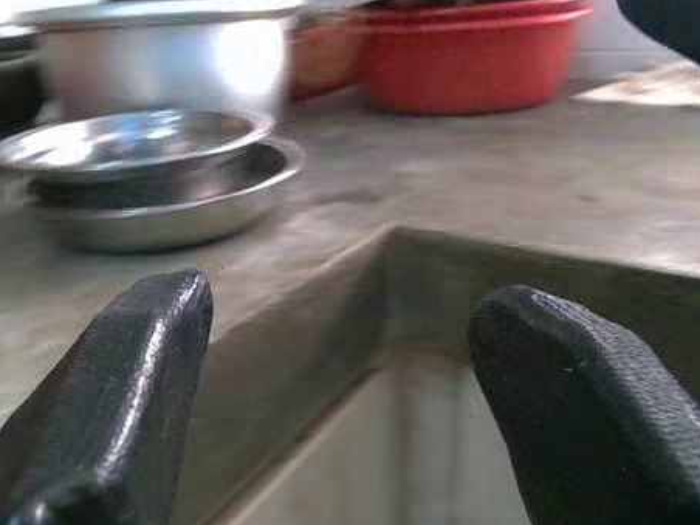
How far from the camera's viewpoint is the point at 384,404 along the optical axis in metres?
0.392

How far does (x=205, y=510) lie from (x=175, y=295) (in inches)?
8.14

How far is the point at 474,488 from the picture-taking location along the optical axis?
42.8 cm

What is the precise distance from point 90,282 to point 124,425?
25.3cm

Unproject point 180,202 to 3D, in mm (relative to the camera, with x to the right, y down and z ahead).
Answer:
(-87, -31, 315)

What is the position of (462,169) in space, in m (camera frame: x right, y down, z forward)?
(0.079, -0.067, 0.452)

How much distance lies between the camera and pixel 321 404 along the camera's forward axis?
324 millimetres

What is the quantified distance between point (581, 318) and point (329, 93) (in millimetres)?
764

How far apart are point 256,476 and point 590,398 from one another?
24.3cm

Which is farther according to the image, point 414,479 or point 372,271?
point 414,479

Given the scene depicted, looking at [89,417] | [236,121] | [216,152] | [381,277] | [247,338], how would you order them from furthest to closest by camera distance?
[236,121]
[381,277]
[216,152]
[247,338]
[89,417]

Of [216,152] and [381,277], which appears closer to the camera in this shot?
[216,152]

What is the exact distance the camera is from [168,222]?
297 millimetres

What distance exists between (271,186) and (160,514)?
0.270 m

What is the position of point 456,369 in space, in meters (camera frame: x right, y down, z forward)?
(0.061, 0.062, 0.372)

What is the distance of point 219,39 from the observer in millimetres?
443

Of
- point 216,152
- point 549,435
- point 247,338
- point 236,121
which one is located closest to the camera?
point 549,435

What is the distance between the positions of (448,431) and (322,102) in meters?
0.468

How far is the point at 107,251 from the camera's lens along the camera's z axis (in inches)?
12.45

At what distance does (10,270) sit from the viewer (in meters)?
0.310

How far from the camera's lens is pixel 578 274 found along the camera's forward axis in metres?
0.307

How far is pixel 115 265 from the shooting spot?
1.009ft

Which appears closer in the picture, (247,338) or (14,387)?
(14,387)
